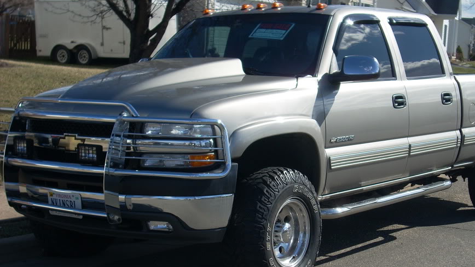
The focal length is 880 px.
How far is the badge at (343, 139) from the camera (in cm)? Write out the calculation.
Edges: (329, 140), (354, 137)
Physical size ≈ 17.7 cm
Size in the image = √((354 - 329)² + (140 - 137)²) = 25 px
Depth = focal length × physical size / size in the image = 880 × 17.7 / 25 = 623.0 cm
